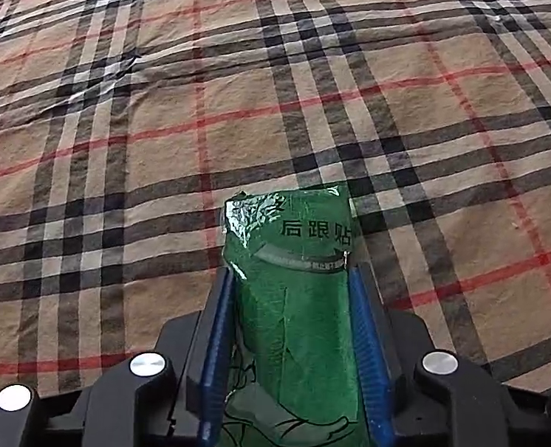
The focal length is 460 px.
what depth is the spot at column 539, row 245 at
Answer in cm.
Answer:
approximately 13.0 cm
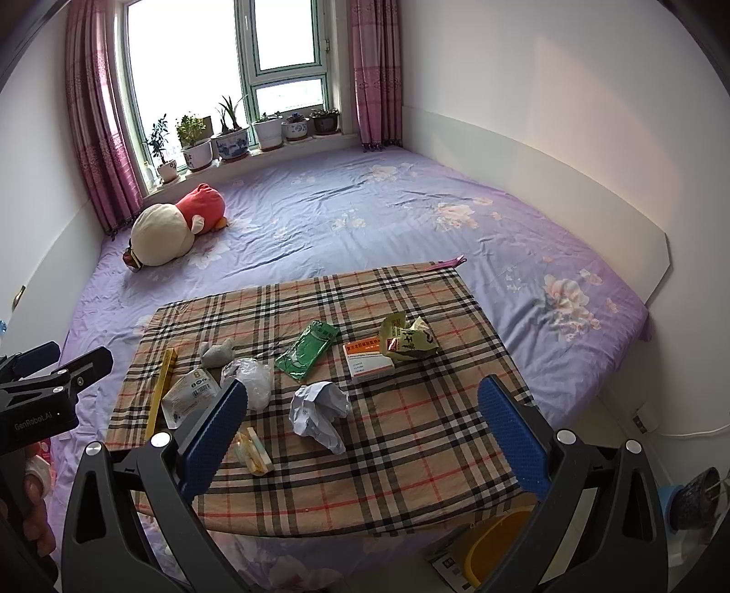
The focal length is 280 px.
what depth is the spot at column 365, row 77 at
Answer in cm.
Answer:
approximately 137.3 cm
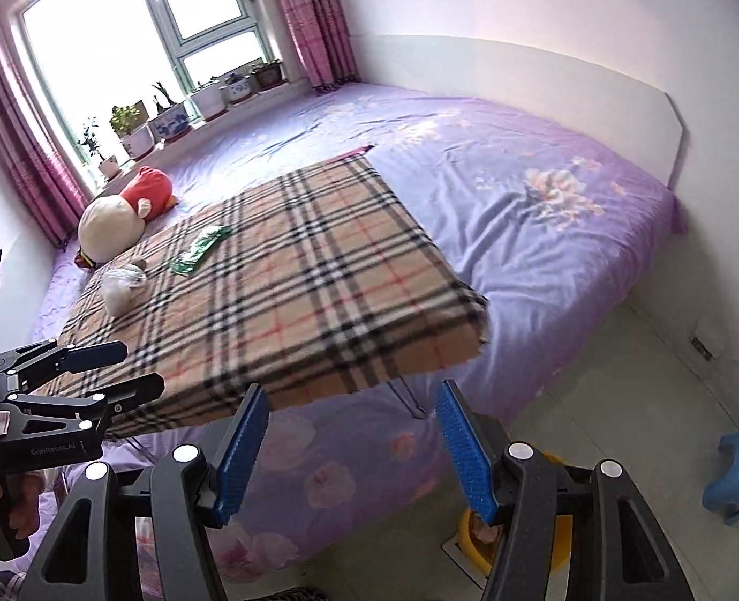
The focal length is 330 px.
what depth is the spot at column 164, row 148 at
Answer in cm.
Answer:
approximately 147.6 cm
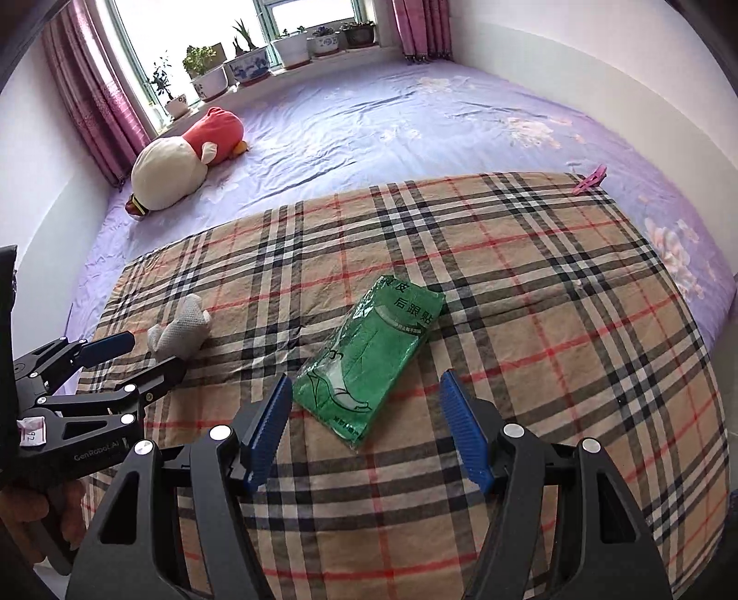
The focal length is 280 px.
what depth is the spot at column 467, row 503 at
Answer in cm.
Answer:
approximately 9.7 cm
